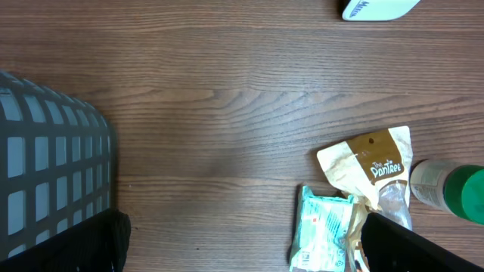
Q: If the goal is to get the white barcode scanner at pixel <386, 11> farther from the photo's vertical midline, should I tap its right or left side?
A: left
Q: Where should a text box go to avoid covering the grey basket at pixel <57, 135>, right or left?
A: right
